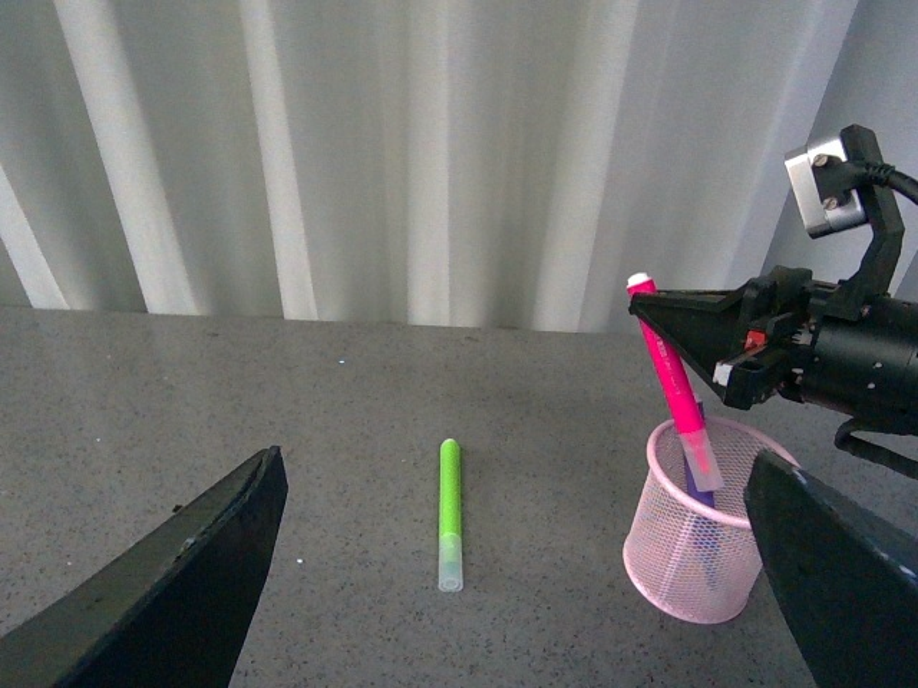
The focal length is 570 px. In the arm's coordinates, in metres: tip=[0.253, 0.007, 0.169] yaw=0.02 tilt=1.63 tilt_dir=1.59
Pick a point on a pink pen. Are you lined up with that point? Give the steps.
Pink pen: at (670, 371)
Spot straight below the gripper: below the picture
Gap right in the picture ≈ 0.109 m
Gap up in the picture ≈ 0.189 m
Picture right, in the arm's axes = (cos(yaw), sin(yaw)) = (cos(0.02), sin(0.02)) = (1.000, 0.020)
Picture up, in the arm's axes = (-sin(yaw), cos(yaw)) = (-0.020, 1.000)
Move = gap right * picture right + gap up * picture up = 0.109 * (1.000, 0.020) + 0.189 * (-0.020, 1.000) = (0.105, 0.191) m
Target = tip + move = (0.253, 0.007) + (0.105, 0.191) = (0.358, 0.198) m
Distance to move = sqrt(0.105^2 + 0.191^2) = 0.218 m
Lined up (within 0.02 m)? 0.218 >= 0.02, so no
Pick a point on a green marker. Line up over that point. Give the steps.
Green marker: at (451, 473)
Spot straight below the gripper: below the picture
Gap right in the picture ≈ -0.008 m
Gap up in the picture ≈ 0.273 m
Picture right, in the arm's axes = (cos(yaw), sin(yaw)) = (cos(0.02), sin(0.02)) = (1.000, 0.020)
Picture up, in the arm's axes = (-sin(yaw), cos(yaw)) = (-0.020, 1.000)
Move = gap right * picture right + gap up * picture up = -0.008 * (1.000, 0.020) + 0.273 * (-0.020, 1.000) = (-0.013, 0.273) m
Target = tip + move = (0.253, 0.007) + (-0.013, 0.273) = (0.240, 0.280) m
Distance to move = sqrt((-0.013)^2 + 0.273^2) = 0.273 m
Already lined up (within 0.02 m)? 0.273 >= 0.02, so no
